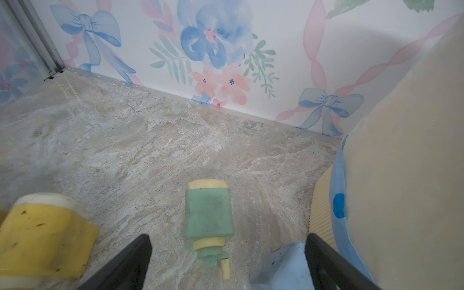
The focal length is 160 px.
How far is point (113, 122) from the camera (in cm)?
32.6
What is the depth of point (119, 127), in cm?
32.2
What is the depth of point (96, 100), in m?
0.351
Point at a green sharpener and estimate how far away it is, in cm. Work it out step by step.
Location: (208, 215)
Endpoints: (185, 228), (233, 229)
Apparent size = sqrt((233 - 185)^2 + (229 - 228)^2) = 48 px
Actual size: about 5.1 cm
Distance = focal length * actual size / apparent size = 160 * 5.1 / 48 = 17.0 cm
